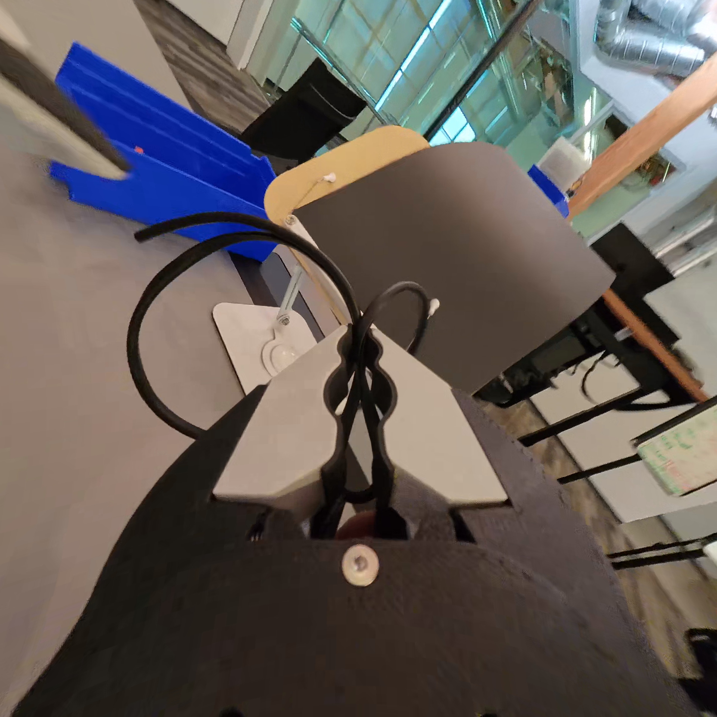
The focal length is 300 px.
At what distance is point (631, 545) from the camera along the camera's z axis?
139.94 inches

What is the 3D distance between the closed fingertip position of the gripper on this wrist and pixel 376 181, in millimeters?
301

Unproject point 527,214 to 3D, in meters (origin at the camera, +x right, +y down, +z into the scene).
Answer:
(0.243, -0.208, 0.434)

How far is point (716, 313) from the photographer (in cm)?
302.1

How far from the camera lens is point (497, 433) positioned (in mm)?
79

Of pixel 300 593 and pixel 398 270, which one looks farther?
pixel 398 270

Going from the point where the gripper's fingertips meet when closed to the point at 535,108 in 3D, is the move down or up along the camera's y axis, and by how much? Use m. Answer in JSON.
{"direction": "up", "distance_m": 3.675}

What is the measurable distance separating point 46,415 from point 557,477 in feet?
13.034

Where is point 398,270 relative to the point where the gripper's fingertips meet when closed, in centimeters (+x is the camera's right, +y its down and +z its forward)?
(4.5, -8.6, 19.3)

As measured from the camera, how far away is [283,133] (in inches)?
45.25

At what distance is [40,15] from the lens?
2.110ft

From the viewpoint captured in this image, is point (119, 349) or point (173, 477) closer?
point (173, 477)

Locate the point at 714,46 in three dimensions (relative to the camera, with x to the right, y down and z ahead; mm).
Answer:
(2128, -1865, 1798)

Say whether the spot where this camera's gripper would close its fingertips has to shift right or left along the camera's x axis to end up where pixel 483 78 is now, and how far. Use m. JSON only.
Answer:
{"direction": "right", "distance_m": 1.913}

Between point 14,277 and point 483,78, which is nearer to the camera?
point 14,277

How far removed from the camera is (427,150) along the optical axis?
397mm

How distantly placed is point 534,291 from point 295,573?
1.333 feet

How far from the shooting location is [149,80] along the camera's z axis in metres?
0.792

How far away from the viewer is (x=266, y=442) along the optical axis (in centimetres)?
7.6

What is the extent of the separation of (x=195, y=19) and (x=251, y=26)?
65.0cm

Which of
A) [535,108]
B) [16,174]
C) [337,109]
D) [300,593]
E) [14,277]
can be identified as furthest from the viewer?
[535,108]

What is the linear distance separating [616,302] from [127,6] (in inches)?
78.53

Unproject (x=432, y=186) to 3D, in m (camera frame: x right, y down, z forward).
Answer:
(0.095, -0.221, 0.385)

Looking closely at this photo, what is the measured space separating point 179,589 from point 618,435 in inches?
185.97

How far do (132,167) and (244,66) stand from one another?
17.406ft

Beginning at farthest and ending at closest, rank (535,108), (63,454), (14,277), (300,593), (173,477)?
(535,108), (14,277), (63,454), (173,477), (300,593)

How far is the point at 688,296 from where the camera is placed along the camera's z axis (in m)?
3.121
